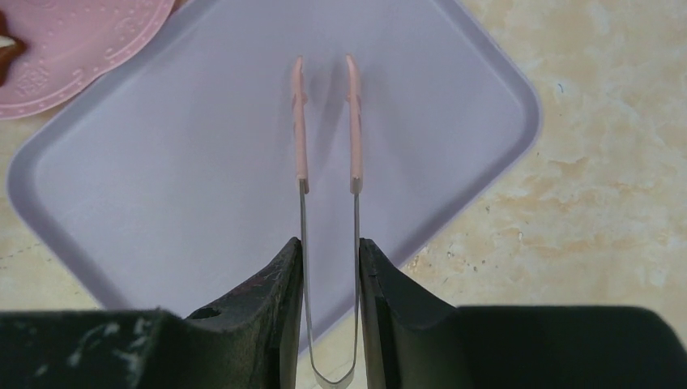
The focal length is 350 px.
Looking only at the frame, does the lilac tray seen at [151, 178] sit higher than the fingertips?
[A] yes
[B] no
A
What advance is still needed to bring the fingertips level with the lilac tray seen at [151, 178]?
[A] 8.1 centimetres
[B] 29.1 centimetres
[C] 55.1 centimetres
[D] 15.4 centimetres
A
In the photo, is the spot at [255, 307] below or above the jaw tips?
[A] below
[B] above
A
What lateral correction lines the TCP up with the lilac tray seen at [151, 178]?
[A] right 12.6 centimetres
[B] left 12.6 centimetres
B
